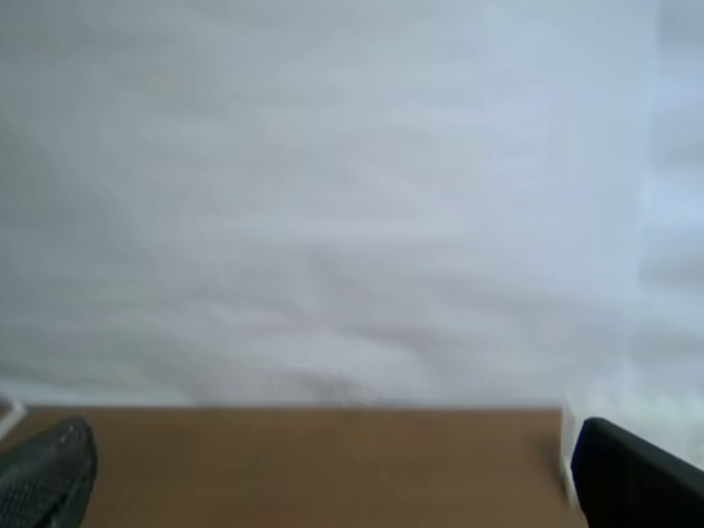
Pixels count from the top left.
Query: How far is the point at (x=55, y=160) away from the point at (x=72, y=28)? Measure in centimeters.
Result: Around 15.7 centimeters.
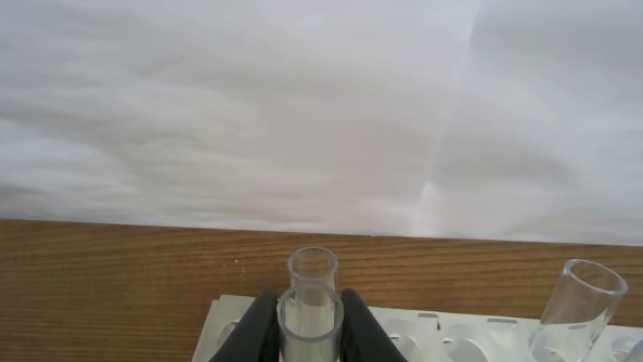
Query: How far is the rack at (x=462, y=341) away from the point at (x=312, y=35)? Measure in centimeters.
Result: Around 19.3 centimeters.
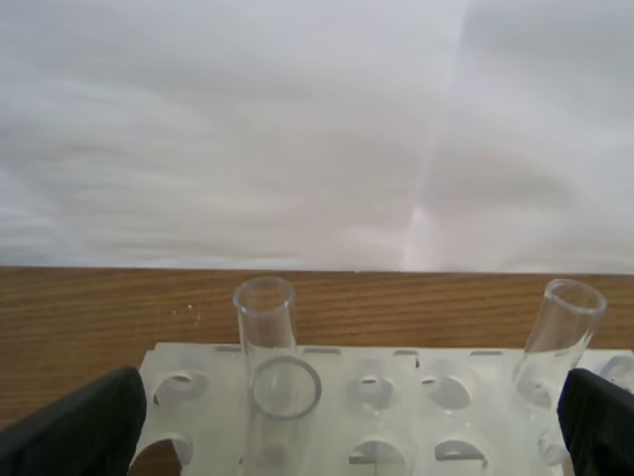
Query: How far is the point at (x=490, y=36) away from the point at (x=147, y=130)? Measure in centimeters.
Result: Around 20.6 centimeters.
